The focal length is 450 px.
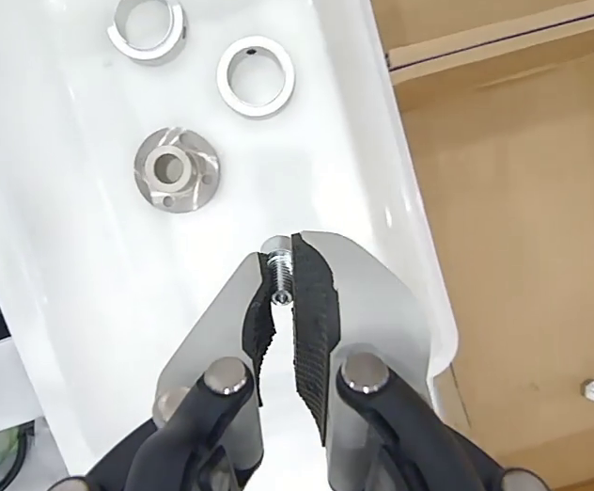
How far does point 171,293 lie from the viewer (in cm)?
32.1

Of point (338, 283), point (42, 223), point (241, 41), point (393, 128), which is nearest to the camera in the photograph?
point (338, 283)

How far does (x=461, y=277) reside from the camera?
30.8 centimetres

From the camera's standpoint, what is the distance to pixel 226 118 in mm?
307

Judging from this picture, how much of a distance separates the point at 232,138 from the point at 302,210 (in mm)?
66

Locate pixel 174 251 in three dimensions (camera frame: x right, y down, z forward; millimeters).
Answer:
(-87, 5, 318)

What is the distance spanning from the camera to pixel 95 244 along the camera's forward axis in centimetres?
32.0

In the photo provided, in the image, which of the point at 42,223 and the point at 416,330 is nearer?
the point at 416,330

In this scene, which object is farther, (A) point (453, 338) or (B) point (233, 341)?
(A) point (453, 338)

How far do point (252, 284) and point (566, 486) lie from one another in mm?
344

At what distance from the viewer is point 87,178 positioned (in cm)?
31.5

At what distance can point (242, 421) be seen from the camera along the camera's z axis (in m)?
0.09

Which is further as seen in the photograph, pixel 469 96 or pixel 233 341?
pixel 469 96

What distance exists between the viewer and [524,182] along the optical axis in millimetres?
302

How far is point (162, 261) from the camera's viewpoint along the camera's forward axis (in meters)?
0.32

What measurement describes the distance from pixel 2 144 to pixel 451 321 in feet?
1.02

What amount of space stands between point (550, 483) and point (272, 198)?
0.30 meters

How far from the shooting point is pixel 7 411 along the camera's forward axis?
696mm

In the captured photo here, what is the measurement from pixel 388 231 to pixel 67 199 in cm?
21.9

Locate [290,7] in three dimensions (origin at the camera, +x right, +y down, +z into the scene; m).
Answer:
(-0.006, -0.154, 0.297)

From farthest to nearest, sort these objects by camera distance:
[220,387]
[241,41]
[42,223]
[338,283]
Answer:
[42,223]
[241,41]
[338,283]
[220,387]

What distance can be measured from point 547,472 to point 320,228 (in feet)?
0.83

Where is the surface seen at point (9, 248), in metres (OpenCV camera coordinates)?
(-0.201, 0.003, 0.322)
